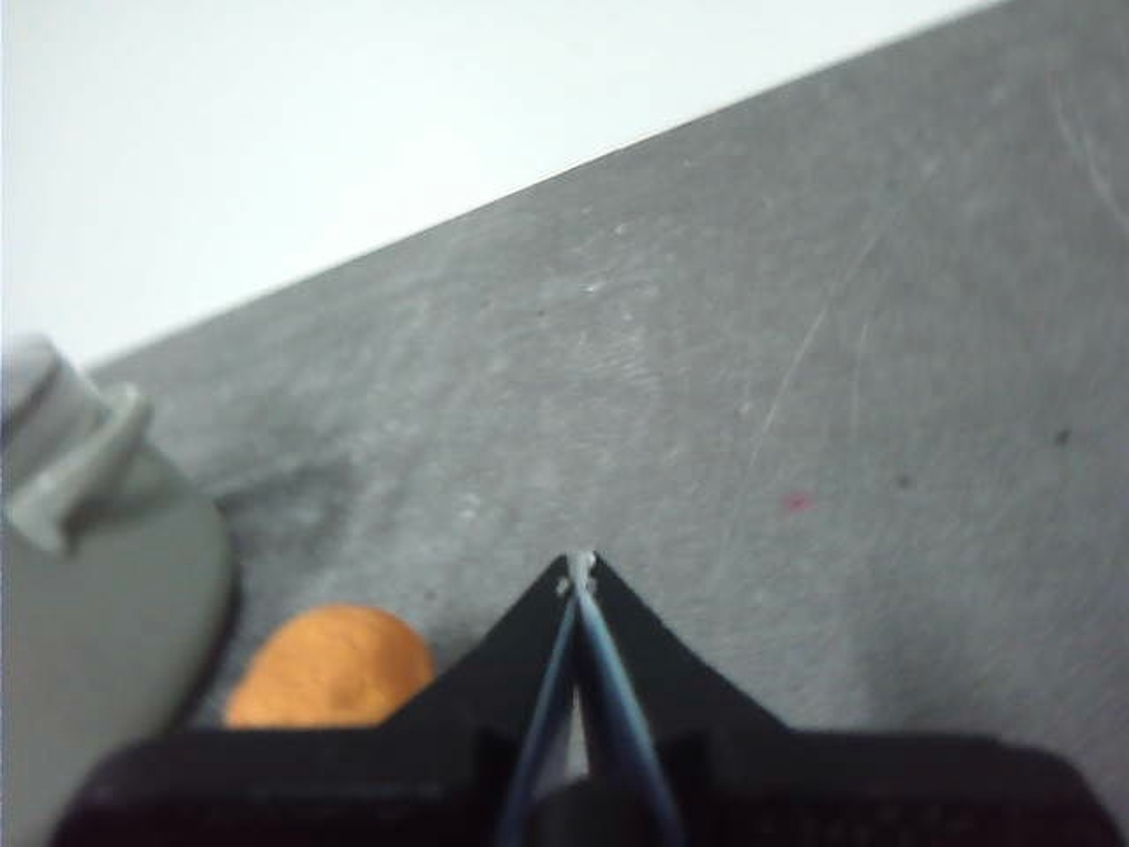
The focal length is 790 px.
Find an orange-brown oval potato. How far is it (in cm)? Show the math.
Position in the image: (339, 666)
Edge pixels: (249, 669), (431, 663)
Span in the image = √((431 − 249)² + (669 − 663)²) = 182 px
Actual span ≈ 5.7 cm
Distance from the camera = focal length × actual span / span in the image = 790 × 5.7 / 182 = 24.7 cm
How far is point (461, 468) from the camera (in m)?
0.41
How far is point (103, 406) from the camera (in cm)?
33.2
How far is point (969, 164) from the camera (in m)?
0.44
